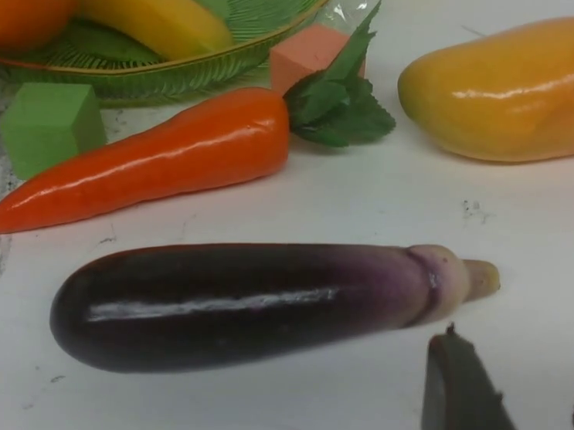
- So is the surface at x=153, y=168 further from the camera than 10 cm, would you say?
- Yes.
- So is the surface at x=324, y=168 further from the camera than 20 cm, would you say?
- Yes.
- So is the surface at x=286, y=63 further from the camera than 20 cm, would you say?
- Yes.
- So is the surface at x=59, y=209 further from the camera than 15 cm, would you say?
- Yes.
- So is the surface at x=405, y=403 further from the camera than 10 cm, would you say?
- Yes.
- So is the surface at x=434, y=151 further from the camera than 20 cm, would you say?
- Yes.
